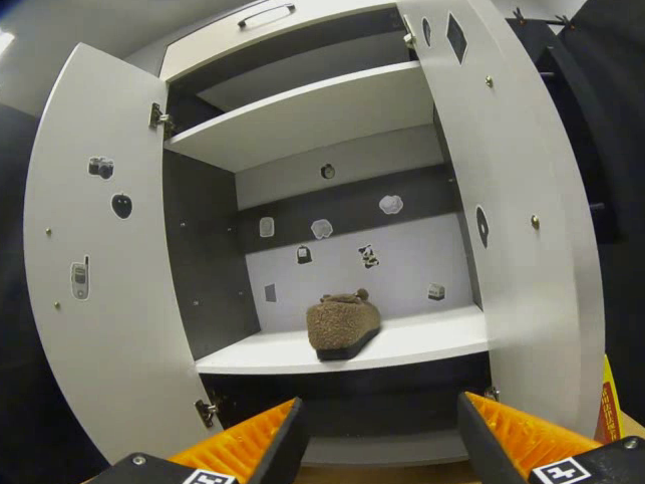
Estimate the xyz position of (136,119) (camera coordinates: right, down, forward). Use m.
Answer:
(-0.354, -0.252, 0.485)

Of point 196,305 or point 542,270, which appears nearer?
point 542,270

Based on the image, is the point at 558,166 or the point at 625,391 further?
the point at 625,391

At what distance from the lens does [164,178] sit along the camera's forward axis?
56.6 centimetres

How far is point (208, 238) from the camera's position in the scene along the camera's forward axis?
68.4 cm

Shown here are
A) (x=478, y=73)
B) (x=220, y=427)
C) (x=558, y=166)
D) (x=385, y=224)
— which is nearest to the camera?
(x=558, y=166)

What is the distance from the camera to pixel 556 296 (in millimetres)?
143

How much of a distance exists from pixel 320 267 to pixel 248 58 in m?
0.575

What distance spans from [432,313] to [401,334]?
15.0 cm

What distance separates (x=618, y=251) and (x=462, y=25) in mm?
963

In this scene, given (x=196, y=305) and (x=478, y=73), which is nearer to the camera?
(x=478, y=73)

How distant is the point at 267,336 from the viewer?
0.714 m

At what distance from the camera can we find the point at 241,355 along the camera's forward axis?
0.554 metres

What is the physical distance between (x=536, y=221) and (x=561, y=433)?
0.431ft

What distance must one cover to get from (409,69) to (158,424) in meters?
0.763

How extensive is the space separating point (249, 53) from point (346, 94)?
25.4 centimetres

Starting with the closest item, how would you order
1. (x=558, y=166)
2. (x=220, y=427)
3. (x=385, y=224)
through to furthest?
(x=558, y=166)
(x=220, y=427)
(x=385, y=224)

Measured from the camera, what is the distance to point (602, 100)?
674 millimetres

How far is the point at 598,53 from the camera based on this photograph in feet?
2.048

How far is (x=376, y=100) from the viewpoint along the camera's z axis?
0.563 meters

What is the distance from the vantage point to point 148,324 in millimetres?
451

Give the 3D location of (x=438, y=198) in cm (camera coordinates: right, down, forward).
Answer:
(26.1, -11.4, 68.8)

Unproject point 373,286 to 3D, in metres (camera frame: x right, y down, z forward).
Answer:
(0.117, 0.117, 0.729)
